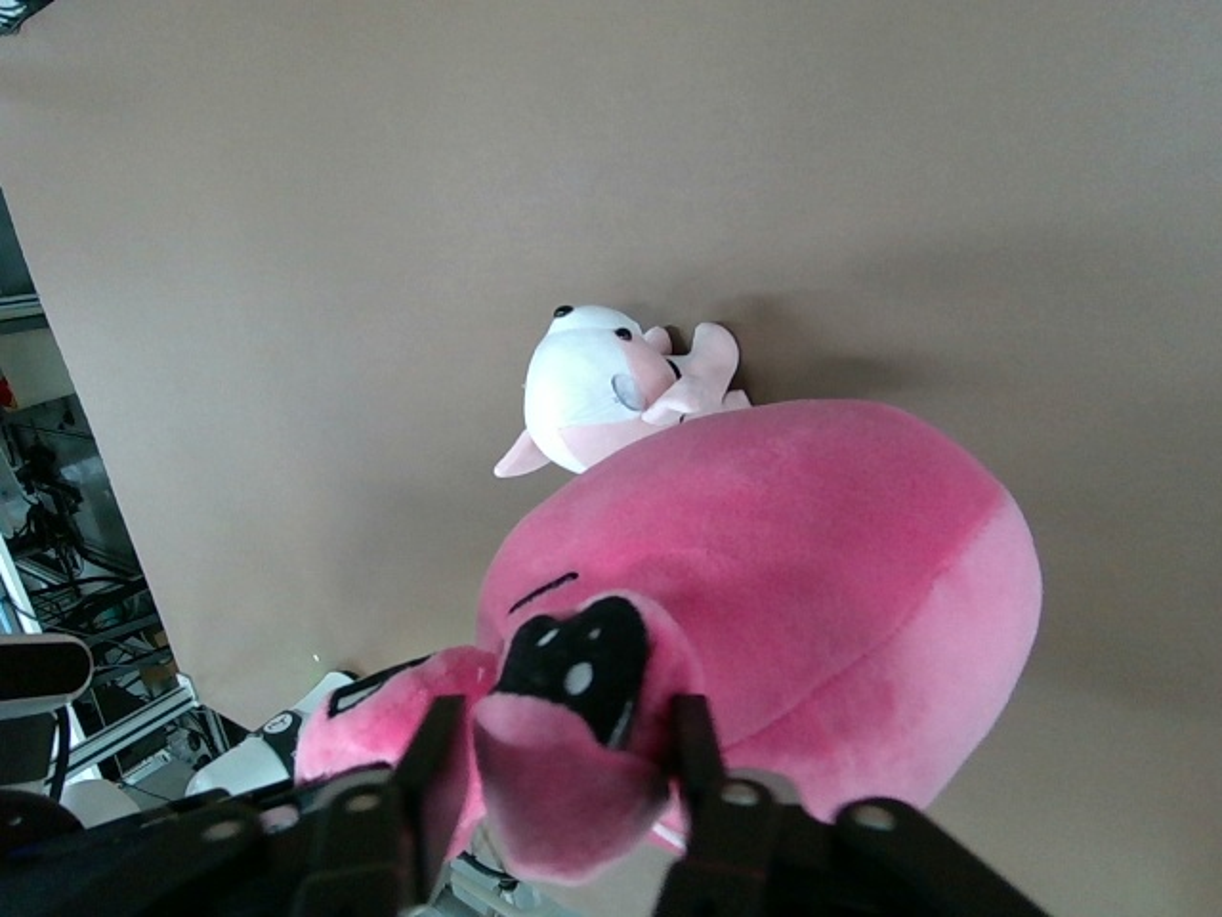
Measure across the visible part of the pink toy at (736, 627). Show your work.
Real size: about 20.7 cm
Edges: (310, 722), (1036, 562)
Size in pixels = sqrt((1036 - 310)^2 + (722 - 562)^2) = 743 px
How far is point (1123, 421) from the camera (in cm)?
43.9
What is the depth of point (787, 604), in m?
0.18
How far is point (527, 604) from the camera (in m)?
0.20
